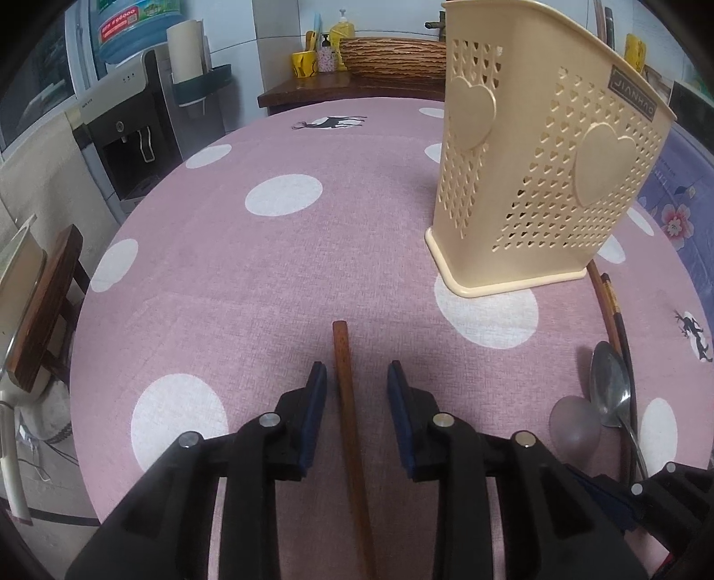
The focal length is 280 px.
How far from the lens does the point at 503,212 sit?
105 mm

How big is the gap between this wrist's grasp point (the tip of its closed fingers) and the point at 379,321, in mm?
31

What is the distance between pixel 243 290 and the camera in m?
0.162

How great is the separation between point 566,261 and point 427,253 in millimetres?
100

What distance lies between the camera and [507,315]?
14.6 cm

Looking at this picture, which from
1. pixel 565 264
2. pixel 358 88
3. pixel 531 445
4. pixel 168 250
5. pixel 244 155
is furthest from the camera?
pixel 358 88

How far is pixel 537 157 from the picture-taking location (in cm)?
7.9

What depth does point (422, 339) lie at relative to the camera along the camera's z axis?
0.458ft

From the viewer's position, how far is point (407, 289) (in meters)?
0.159

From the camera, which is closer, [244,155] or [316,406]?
[316,406]

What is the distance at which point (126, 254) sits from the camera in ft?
0.631

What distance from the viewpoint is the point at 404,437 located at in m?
0.078

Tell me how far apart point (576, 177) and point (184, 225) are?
0.286 meters

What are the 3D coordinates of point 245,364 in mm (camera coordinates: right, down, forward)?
(-59, 34, 133)

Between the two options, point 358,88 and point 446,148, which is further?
point 358,88

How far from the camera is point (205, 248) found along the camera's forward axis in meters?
0.187

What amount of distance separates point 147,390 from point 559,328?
0.841ft

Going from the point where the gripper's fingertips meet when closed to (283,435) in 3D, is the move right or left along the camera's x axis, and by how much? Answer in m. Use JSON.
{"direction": "left", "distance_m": 0.023}

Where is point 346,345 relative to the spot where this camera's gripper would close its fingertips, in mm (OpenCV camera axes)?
(-5, -12, 7)

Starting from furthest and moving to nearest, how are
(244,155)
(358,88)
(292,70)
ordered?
1. (292,70)
2. (358,88)
3. (244,155)

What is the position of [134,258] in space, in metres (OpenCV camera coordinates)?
(-0.204, -0.038, 0.187)

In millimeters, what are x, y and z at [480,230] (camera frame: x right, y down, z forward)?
(59, -33, 118)

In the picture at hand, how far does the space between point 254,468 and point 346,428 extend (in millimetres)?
62

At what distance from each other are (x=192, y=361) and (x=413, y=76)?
0.772m

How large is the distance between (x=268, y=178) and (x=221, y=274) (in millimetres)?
126

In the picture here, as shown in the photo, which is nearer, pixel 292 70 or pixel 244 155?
pixel 244 155

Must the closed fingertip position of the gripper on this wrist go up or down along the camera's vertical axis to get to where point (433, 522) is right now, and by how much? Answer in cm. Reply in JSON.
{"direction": "down", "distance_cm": 6.2}
